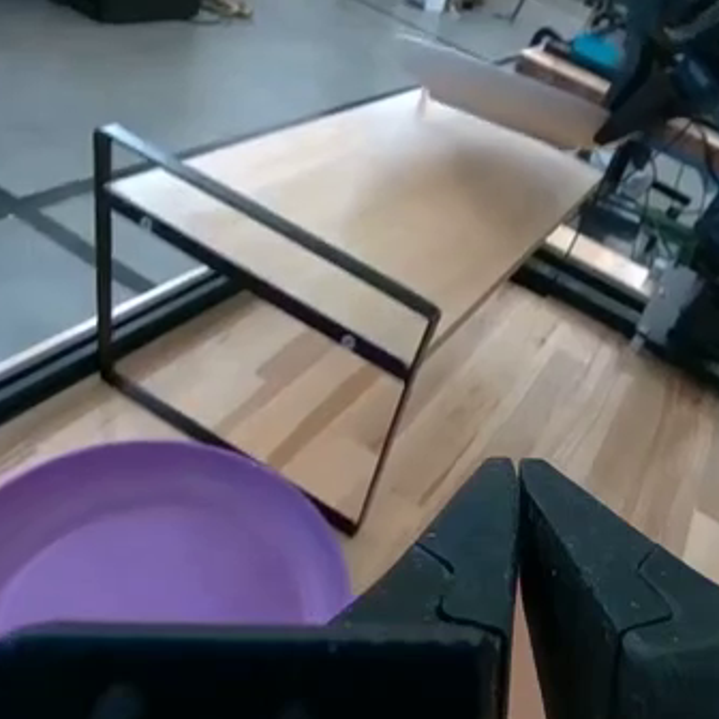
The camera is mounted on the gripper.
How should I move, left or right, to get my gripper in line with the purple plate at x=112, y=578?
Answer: The purple plate at x=112, y=578? left.
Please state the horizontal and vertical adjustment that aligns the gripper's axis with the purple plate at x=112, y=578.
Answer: Move the gripper 19.1 centimetres to the left and 16.8 centimetres down.
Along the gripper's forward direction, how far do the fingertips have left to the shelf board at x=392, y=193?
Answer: Still 38.8 centimetres.
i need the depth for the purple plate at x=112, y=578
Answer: Maybe 35.6 centimetres.
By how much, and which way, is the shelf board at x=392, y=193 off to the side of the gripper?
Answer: Just about 5.7 centimetres to the left.
